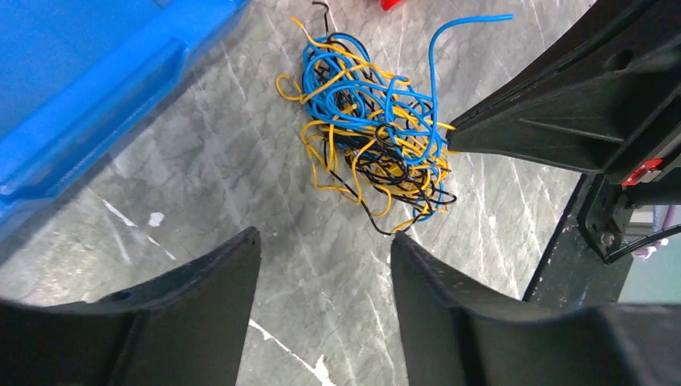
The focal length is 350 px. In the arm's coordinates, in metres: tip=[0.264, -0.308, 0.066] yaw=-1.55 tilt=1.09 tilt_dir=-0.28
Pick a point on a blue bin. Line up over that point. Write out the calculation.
Blue bin: pixel (83, 108)
Where the gripper would land: (282, 235)
Error right in the image ~ -0.088 m
Error up in the image ~ 0.040 m
Image right, in the arm's axes = (cos(yaw), sin(yaw)) = (cos(-1.55), sin(-1.55)) = (0.021, -1.000)
Image up, in the arm's axes = (-sin(yaw), cos(yaw)) = (1.000, 0.021)
Move = error right * image right + error up * image up = -0.088 * (0.021, -1.000) + 0.040 * (1.000, 0.021) = (0.038, 0.089) m
Target = tip + move = (0.264, -0.308) + (0.038, 0.089) = (0.302, -0.219) m
Length of the move = sqrt(0.038**2 + 0.089**2) = 0.097 m
Lined up already (within 0.02 m)? 0.097 >= 0.02, so no
